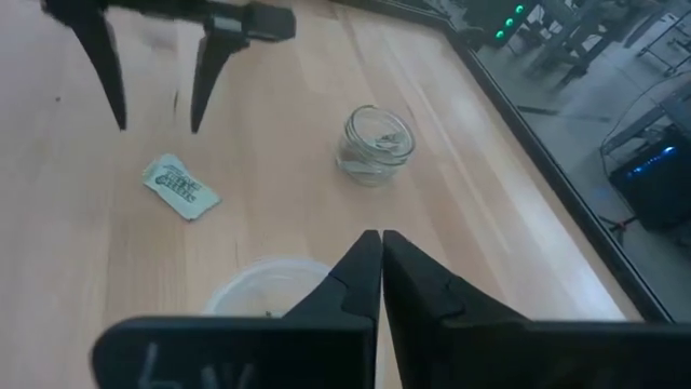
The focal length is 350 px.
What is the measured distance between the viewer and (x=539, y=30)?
10.940 feet

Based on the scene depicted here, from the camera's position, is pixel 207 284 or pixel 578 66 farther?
pixel 578 66

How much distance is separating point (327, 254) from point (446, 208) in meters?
0.16

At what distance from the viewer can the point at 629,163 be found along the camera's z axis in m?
2.70

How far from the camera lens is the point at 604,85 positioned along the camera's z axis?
3216 millimetres

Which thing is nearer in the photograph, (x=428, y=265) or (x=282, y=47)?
(x=428, y=265)

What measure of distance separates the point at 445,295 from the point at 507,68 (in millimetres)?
3656

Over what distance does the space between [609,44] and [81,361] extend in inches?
162.31

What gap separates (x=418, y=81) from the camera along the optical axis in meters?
0.54

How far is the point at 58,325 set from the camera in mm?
198

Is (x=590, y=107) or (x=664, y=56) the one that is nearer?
(x=664, y=56)

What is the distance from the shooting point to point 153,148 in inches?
11.52

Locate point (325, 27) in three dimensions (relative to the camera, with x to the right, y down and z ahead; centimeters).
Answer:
(-2.8, -24.9, 52.2)

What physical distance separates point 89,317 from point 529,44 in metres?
4.08

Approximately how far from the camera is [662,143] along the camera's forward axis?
8.468 feet

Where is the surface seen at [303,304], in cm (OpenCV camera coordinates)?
(-0.7, 2.0, 6.3)

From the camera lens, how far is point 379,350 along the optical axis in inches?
10.29

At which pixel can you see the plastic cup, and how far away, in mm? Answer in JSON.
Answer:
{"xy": [259, 283], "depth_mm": 207}
